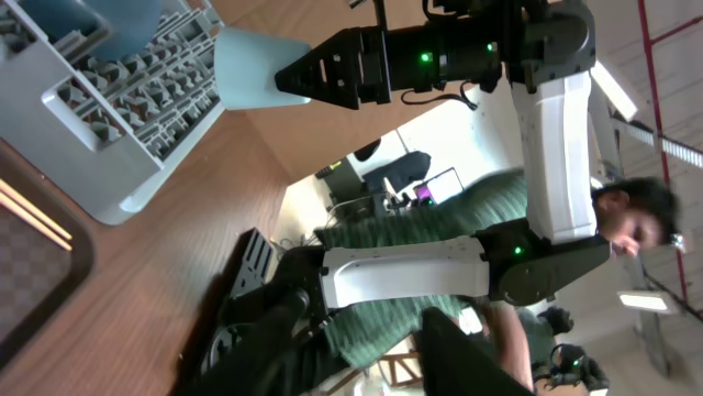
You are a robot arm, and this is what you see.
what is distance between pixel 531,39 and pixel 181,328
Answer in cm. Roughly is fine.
That's roughly 47 centimeters.
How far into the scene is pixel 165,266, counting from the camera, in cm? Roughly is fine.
44 centimeters from the camera.
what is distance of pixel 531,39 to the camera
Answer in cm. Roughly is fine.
Depth: 30 centimeters.
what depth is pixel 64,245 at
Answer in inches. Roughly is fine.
Roughly 13 inches from the viewpoint.
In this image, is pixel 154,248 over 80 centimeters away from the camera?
no
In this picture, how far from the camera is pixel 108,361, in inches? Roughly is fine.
It's roughly 13 inches from the lens.
